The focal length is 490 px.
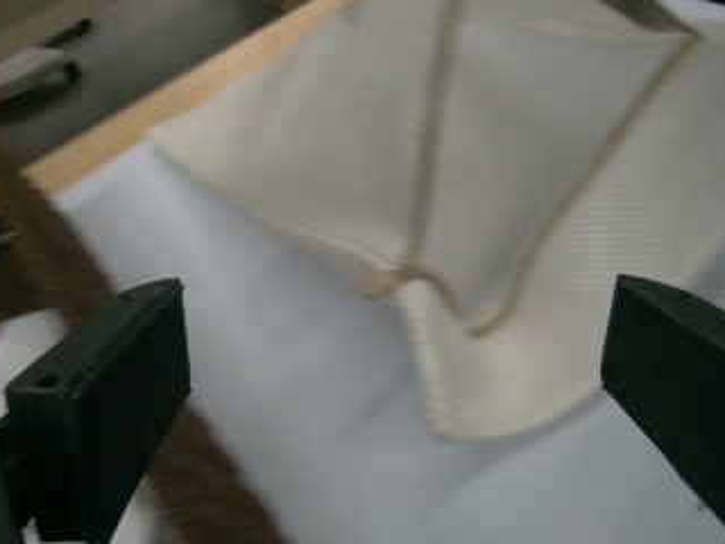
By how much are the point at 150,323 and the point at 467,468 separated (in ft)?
0.655

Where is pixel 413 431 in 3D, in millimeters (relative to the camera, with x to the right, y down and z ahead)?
(26, 82, 252)

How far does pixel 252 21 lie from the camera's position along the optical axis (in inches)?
65.71

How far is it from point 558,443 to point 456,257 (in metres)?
0.107

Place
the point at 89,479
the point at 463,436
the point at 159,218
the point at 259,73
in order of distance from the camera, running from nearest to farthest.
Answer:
the point at 89,479, the point at 463,436, the point at 159,218, the point at 259,73

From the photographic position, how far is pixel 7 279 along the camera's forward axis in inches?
13.61

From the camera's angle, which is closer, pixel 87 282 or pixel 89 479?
pixel 89 479

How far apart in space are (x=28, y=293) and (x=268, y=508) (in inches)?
9.30

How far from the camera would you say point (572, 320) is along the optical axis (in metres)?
0.266

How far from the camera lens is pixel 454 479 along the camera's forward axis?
0.776ft

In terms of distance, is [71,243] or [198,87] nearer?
[71,243]

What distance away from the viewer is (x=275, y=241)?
13.17 inches

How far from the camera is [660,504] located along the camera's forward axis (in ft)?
0.721

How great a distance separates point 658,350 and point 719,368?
0.012 metres

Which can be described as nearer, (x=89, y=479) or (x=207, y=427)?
(x=89, y=479)

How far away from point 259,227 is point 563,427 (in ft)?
0.738

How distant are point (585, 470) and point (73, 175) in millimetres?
448

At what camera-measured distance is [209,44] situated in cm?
162.9

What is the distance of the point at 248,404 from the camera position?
10.69 inches

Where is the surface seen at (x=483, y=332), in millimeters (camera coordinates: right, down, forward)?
(66, 33, 272)

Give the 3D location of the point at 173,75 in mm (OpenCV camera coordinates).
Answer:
(-613, -635, 1555)

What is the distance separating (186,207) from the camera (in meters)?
0.365

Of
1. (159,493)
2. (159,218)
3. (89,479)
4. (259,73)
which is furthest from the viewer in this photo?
(259,73)
